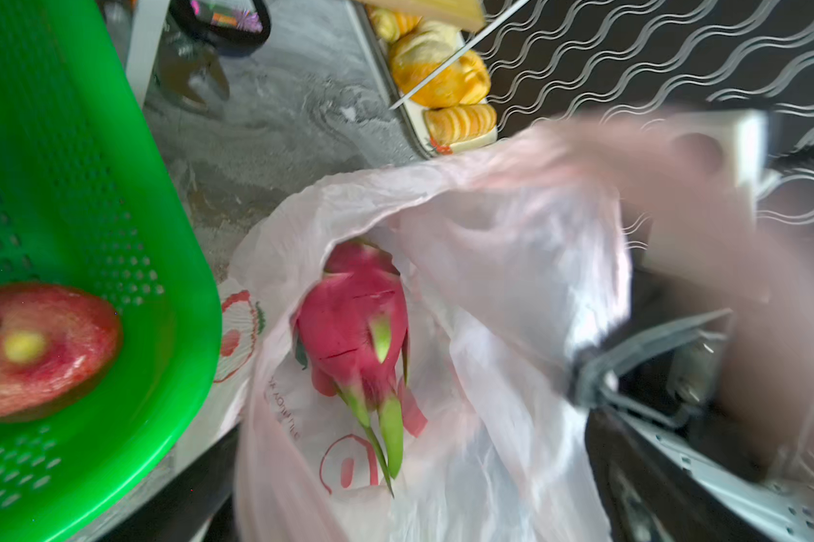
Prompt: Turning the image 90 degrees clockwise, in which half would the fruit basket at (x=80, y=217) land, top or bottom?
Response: Top.

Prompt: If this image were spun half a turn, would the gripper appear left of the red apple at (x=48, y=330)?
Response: Yes.

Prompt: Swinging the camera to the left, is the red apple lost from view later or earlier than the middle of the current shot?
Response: Later.

